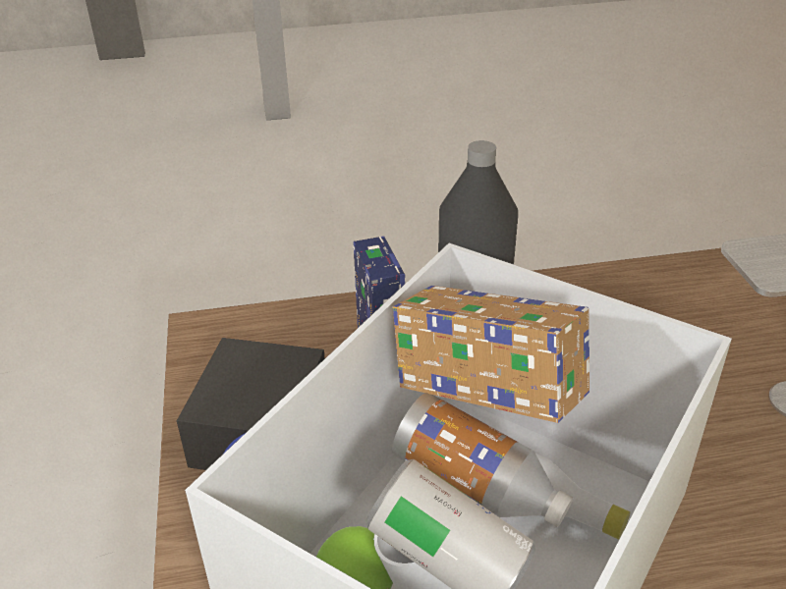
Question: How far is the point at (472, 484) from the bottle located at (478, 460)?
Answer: About 0.9 inches.

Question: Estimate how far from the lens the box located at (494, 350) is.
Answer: About 29.0 inches.

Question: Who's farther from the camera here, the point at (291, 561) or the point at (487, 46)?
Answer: The point at (487, 46).

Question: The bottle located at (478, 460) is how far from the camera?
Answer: About 29.2 inches.

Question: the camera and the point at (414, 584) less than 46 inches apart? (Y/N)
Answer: Y.

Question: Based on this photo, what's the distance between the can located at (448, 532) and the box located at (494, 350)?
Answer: About 6.9 inches.

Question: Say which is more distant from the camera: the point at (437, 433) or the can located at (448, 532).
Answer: The point at (437, 433).

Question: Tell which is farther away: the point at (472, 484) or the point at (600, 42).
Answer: The point at (600, 42).

